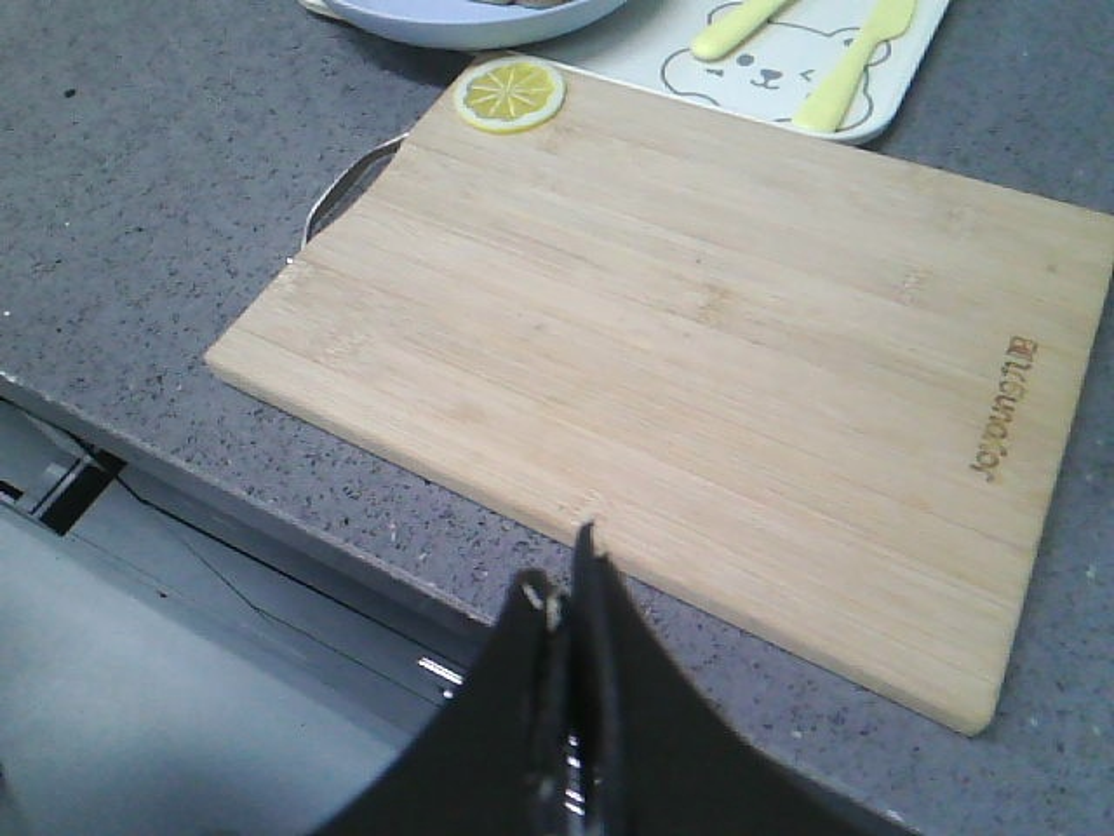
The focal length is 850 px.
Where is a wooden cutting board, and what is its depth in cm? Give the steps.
Location: (775, 352)
Edges: (389, 168), (1053, 482)
Apparent size = √((1053 - 389)² + (482 - 168)²) = 735 px
Actual size ≈ 32.0 cm
Distance = focal length × actual size / apparent size = 850 × 32.0 / 735 = 37.0 cm
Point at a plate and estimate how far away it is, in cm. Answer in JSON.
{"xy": [439, 30], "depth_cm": 45.4}
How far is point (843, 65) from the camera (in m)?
0.464
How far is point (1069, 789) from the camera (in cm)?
27.0
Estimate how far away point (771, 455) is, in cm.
32.5
